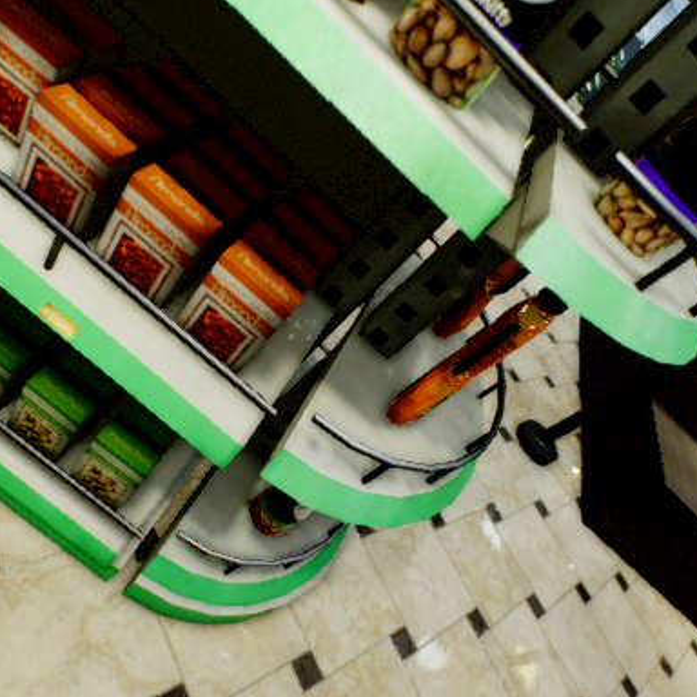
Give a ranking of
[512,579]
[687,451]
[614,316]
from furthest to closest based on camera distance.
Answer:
[687,451] > [512,579] > [614,316]

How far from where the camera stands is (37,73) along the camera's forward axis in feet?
3.36

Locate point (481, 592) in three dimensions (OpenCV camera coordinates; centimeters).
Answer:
(55, 103, 238)

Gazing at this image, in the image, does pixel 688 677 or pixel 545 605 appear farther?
pixel 688 677

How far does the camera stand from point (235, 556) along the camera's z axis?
1556mm

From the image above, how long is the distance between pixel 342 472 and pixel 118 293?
555 millimetres

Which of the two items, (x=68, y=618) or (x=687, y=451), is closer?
(x=68, y=618)

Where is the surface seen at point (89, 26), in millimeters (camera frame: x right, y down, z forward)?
(-492, -595, 1127)

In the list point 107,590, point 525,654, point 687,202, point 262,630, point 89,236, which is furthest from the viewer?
point 525,654

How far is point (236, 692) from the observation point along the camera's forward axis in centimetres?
147

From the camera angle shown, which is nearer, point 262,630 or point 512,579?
point 262,630

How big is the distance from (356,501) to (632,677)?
2.37 meters

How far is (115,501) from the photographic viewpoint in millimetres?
1385

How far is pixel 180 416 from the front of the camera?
3.32 ft

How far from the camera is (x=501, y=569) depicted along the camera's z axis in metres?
2.56

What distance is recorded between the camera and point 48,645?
1.24 meters

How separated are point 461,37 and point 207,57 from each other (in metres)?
0.78

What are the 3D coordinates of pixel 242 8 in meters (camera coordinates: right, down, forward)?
(-0.12, -0.36, 0.66)

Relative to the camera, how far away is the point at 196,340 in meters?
0.98

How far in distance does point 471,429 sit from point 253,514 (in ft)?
2.20

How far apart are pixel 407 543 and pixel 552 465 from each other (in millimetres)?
1506

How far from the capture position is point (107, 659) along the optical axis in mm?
1310

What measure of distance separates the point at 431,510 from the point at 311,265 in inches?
24.7
